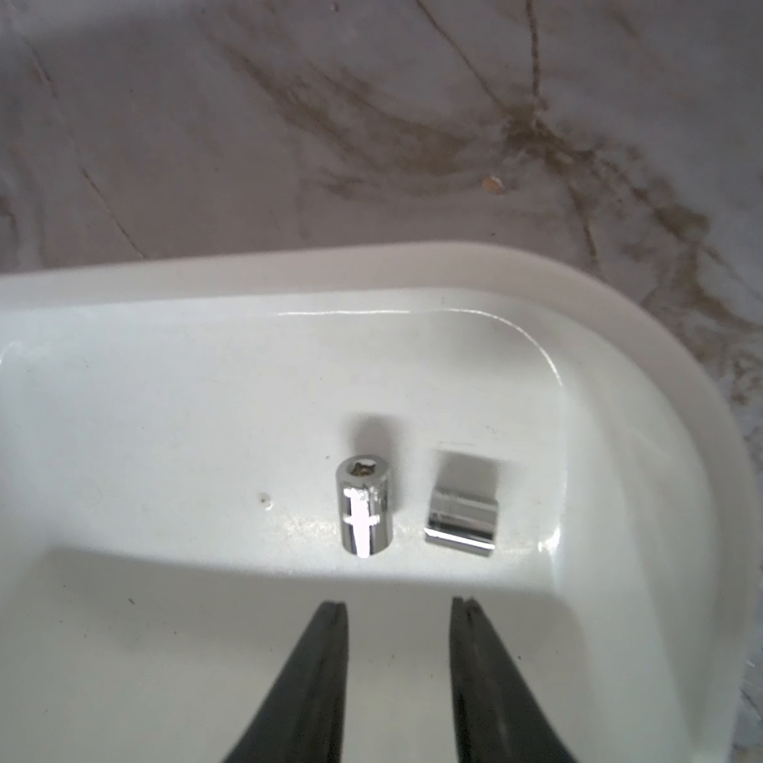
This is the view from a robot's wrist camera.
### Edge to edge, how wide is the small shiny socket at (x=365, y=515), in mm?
Around 17 millimetres, I'd say.

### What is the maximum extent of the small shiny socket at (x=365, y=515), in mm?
That's around 37 millimetres.

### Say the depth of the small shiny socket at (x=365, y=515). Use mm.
It's 149 millimetres away.

